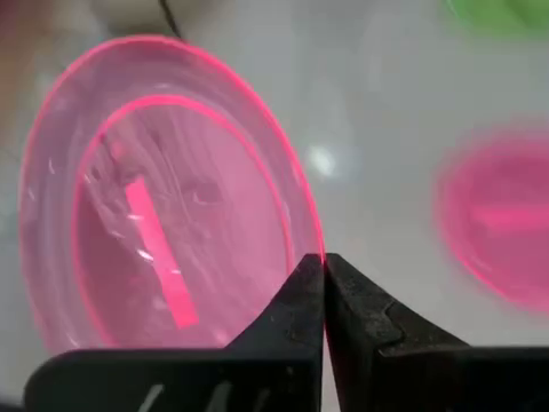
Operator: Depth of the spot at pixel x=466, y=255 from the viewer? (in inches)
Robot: Around 11.6 inches.
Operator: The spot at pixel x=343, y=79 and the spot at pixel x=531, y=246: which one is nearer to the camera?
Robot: The spot at pixel x=531, y=246.
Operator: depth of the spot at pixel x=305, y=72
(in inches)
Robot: Around 16.5 inches.
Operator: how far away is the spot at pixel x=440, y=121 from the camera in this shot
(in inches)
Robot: Around 14.1 inches.
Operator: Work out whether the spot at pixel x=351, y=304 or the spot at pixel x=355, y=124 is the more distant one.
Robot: The spot at pixel x=355, y=124.
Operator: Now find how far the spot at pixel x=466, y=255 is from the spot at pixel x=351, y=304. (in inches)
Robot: Around 10.4 inches.
